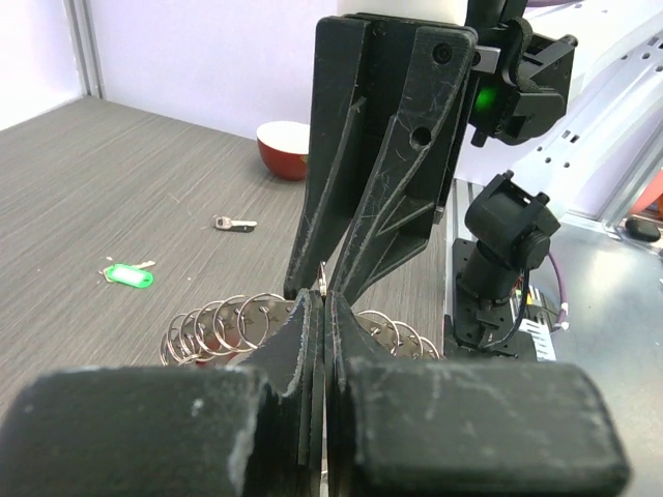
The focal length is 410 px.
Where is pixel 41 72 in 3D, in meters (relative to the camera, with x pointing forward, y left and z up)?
(0.700, 0.505, 0.309)

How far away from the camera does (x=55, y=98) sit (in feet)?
2.422

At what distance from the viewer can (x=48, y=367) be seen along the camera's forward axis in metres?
0.342

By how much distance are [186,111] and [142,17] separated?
0.555 feet

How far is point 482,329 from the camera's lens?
0.456 metres

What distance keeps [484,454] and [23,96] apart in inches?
34.66

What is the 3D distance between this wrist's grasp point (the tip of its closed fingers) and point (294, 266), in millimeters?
23

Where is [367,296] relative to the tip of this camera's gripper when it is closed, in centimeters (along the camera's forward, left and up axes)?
(32.7, -4.4, -3.5)

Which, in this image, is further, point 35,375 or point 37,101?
point 37,101

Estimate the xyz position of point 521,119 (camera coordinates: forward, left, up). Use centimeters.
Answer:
(18.7, -8.7, 6.1)

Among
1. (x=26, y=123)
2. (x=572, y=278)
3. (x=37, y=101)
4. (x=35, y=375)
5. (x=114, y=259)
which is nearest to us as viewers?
(x=35, y=375)

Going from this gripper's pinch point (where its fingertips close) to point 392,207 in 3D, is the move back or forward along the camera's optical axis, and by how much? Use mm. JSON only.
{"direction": "forward", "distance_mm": 24}

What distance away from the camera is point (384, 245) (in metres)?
0.190

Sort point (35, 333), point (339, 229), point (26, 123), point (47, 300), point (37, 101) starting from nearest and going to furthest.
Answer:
point (339, 229) → point (35, 333) → point (47, 300) → point (26, 123) → point (37, 101)

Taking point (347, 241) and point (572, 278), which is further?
point (572, 278)

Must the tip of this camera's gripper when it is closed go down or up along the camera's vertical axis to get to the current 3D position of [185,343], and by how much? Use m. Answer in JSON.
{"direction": "down", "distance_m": 0.067}

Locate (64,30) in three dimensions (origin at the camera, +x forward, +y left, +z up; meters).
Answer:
(0.722, 0.480, 0.395)

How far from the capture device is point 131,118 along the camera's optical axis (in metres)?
0.727

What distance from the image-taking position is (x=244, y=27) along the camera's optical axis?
0.675 metres

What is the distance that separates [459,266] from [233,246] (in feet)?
0.964

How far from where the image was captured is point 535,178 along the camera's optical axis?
1.352 feet

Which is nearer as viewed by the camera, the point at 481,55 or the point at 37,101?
the point at 481,55

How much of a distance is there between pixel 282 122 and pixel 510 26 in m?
0.538

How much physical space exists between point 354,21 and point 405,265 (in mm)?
398

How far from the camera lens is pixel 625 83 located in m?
0.381

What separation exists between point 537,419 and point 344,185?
0.157 metres

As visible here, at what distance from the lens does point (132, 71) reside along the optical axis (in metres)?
0.771
